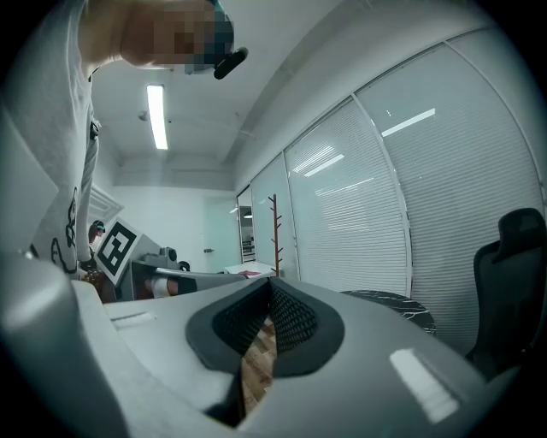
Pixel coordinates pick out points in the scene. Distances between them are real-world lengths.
Pixel (181, 217) and pixel (196, 201) are 0.61 m apart.
As the crow flies, pixel (279, 135) to pixel (227, 189) is 2.45 m.
Along the camera's viewing axis, pixel (183, 143) is 2.85 m out.
From the lens, pixel (181, 217) is about 3.04 m away.
Checking pixel (227, 189) against pixel (311, 183), the farther from the camera turns out to be pixel (227, 189).
The camera sees pixel (384, 264) at a depth of 0.88 m.
The estimated depth of pixel (279, 135) from the camera is 2.15 m.
In camera coordinates, pixel (196, 201) has a depth of 3.34 m.
